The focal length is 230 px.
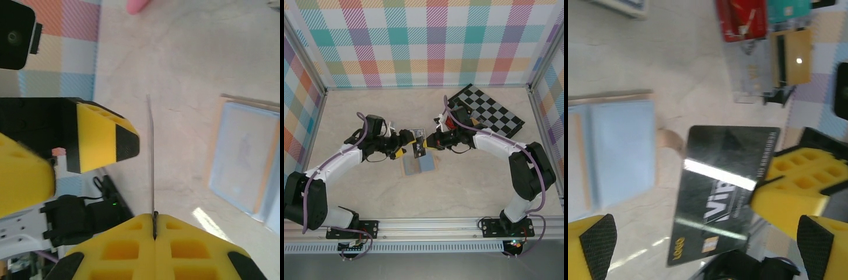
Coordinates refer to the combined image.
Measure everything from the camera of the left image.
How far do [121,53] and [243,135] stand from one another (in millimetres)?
318

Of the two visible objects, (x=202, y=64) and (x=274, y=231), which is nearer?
(x=274, y=231)

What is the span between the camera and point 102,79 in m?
0.549

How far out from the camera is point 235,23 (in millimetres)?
213

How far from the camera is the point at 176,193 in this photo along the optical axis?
316 mm

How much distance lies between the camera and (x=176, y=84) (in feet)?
0.987

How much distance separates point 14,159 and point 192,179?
23.1 centimetres

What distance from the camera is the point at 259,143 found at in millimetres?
189

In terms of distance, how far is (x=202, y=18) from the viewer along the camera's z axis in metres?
0.251

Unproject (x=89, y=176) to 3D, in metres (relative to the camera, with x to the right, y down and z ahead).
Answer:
(-0.154, 0.114, 0.710)

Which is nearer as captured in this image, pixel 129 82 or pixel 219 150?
pixel 219 150

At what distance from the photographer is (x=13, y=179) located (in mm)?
88

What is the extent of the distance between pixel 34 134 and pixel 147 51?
244 millimetres

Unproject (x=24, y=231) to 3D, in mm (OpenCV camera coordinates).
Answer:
(-191, 153, 388)

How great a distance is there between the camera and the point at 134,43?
395 millimetres

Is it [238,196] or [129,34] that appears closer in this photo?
[238,196]

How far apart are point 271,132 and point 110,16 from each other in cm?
42.8

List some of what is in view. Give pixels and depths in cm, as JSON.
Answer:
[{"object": "holder", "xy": [277, 169], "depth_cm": 17.6}]
